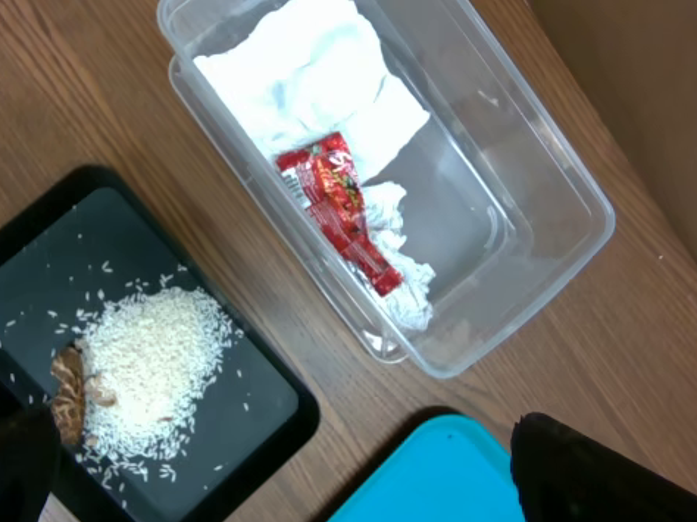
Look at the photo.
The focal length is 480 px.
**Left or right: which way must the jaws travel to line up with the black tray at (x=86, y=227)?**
left

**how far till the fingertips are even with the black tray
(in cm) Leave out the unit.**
28.6

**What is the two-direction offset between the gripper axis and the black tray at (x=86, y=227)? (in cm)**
16.4 left, then 7.0 down

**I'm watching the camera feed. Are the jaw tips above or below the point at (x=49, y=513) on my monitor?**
above

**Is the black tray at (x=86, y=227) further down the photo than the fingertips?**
no

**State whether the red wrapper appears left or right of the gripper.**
right

